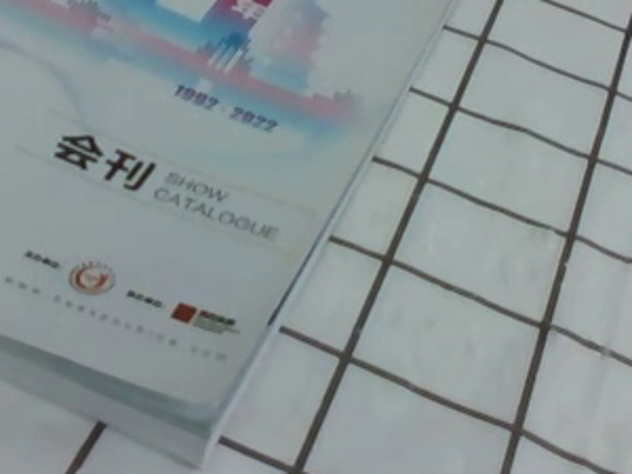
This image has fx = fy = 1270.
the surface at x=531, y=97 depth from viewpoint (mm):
427
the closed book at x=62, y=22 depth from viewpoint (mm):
383
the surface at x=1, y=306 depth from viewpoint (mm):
309
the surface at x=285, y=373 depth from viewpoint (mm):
329
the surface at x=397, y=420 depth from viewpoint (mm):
328
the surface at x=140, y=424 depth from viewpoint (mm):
302
